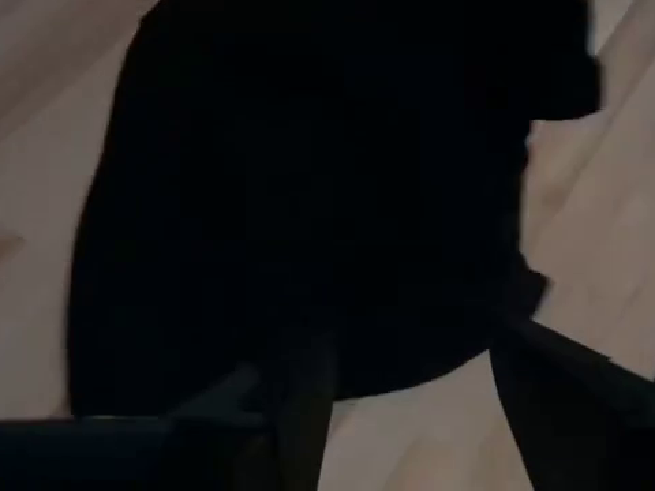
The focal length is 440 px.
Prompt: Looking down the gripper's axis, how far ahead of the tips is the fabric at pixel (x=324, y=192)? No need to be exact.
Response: 18 centimeters.

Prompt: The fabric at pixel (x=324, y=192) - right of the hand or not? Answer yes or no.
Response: No.

